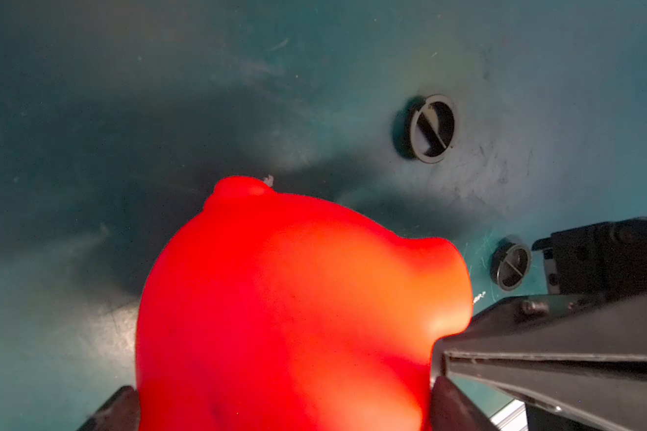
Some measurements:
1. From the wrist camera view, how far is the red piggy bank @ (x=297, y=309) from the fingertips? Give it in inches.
0.8
